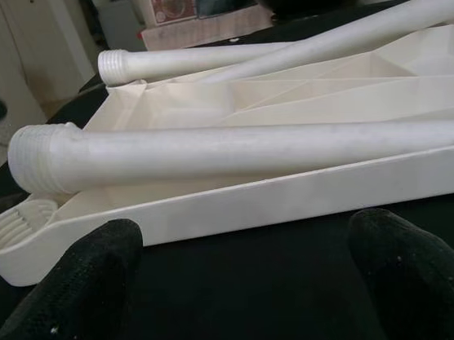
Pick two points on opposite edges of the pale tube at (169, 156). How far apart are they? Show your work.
Physical span ~ 24.3 cm
Opposite edges: (9, 158), (393, 155)
Apparent span = sqrt((393 - 9)**2 + (158 - 155)**2) = 384 px
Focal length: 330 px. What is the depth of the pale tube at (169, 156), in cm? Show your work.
Distance = focal length * physical span / apparent span = 330 * 24.3 / 384 = 20.9 cm
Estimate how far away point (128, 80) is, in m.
0.469
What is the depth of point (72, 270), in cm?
6.9
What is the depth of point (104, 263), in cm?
7.4
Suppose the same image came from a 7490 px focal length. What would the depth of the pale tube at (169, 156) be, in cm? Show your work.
Distance = focal length * physical span / apparent span = 7490 * 24.3 / 384 = 474.0 cm
